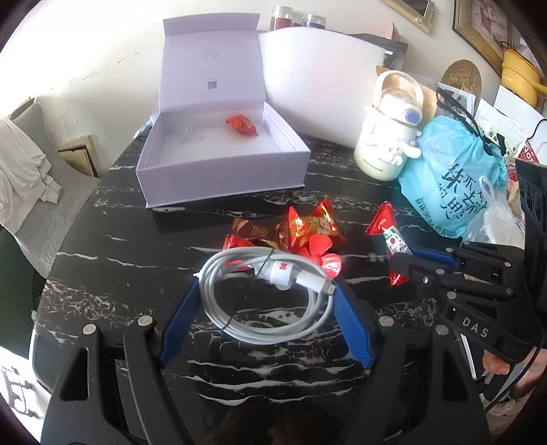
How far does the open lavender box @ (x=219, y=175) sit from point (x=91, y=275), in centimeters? About 19.9 cm
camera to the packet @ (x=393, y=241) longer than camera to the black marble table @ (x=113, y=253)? No
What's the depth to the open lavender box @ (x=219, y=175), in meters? About 0.246 m
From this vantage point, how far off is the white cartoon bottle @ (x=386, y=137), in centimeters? About 26.2 cm
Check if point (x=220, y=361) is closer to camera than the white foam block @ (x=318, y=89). Yes
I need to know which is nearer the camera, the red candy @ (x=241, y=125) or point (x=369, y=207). Point (x=369, y=207)
